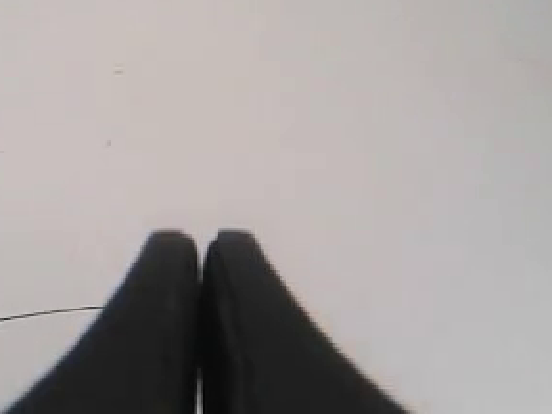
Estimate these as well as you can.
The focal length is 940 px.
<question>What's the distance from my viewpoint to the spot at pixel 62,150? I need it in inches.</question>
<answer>17.0 in, roughly.</answer>
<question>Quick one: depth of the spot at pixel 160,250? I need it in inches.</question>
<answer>About 4.4 in.</answer>
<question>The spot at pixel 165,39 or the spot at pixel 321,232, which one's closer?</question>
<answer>Looks like the spot at pixel 321,232.</answer>
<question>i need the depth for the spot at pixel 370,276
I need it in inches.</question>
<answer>About 15.0 in from the camera.</answer>
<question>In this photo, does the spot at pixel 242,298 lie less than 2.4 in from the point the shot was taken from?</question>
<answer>No</answer>
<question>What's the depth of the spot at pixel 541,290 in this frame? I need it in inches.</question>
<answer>The depth is 15.0 in.</answer>
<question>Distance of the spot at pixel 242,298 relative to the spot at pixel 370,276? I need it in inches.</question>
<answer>Around 11.3 in.</answer>
